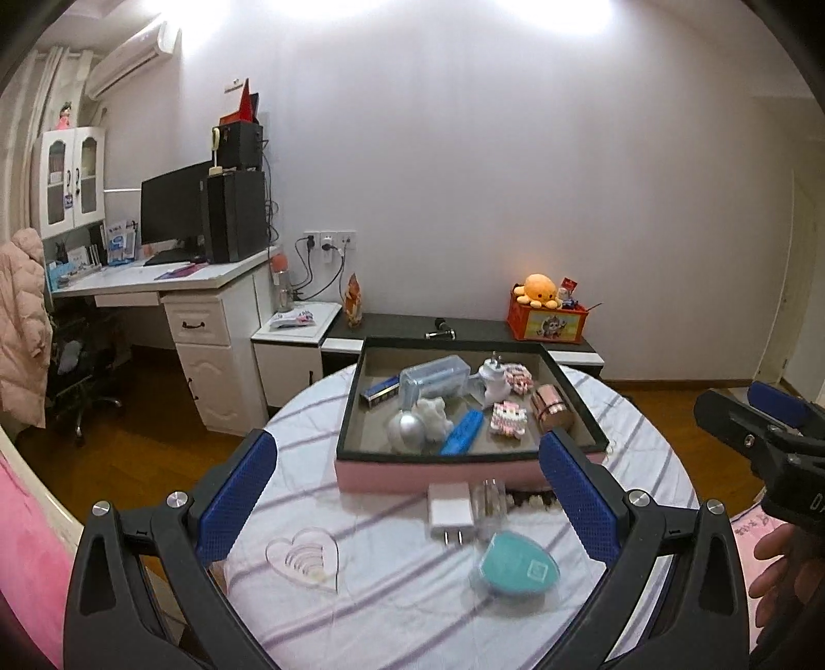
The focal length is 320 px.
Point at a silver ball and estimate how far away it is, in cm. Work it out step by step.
Position in the image: (405, 429)
Edge pixels: (386, 432), (425, 432)
Apparent size = 425 − 386 = 39 px
Actual size ≈ 4.0 cm
Depth = focal length × actual size ÷ apparent size = 320 × 4.0 ÷ 39 = 32.8 cm
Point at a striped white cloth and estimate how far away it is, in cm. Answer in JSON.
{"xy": [399, 603], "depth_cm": 18.5}
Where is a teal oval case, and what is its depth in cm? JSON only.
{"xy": [516, 566], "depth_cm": 19.1}
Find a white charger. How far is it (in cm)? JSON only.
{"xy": [448, 501], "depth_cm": 26.7}
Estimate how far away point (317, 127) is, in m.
1.151
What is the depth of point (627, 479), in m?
0.283
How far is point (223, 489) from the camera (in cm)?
6.9
